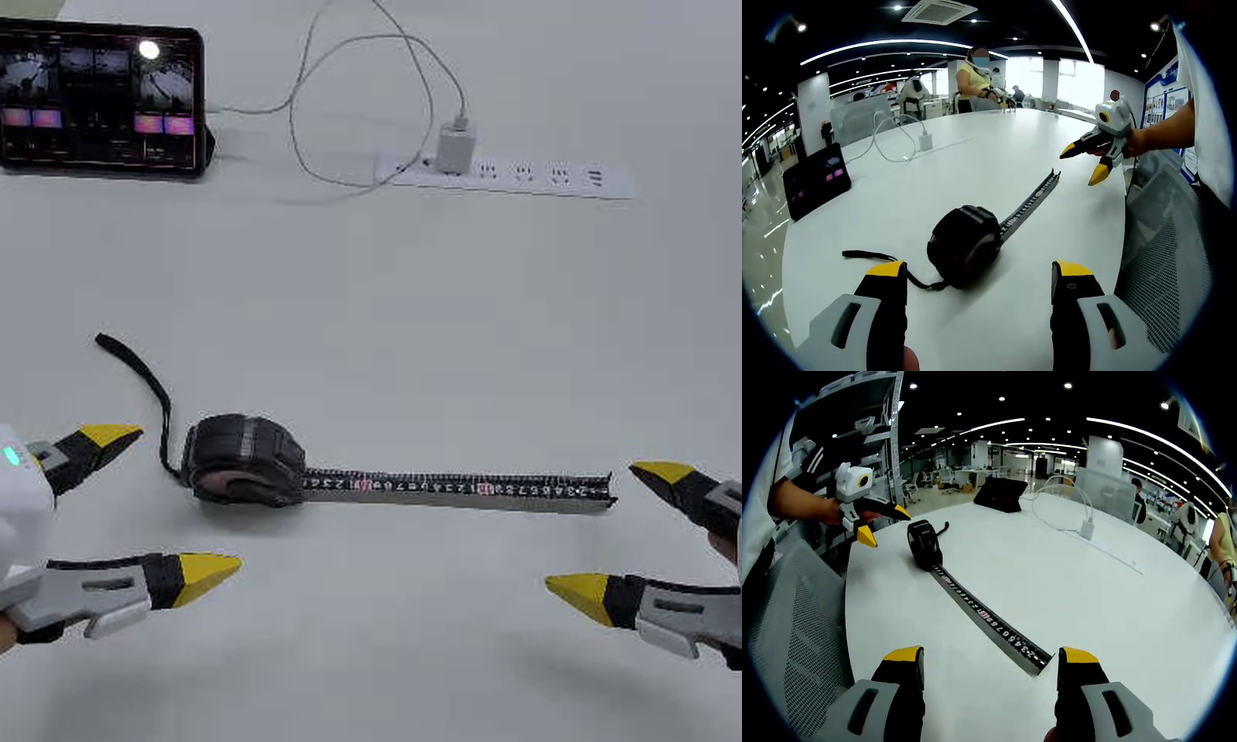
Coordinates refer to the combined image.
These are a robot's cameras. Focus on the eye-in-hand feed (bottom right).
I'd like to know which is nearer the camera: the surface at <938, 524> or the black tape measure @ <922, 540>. black tape measure @ <922, 540>
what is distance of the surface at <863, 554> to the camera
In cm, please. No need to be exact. 36
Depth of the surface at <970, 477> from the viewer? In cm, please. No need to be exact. 437
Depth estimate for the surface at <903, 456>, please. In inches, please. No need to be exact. 162
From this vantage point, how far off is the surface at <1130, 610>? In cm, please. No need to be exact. 21
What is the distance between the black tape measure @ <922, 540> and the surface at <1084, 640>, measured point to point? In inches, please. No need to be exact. 12
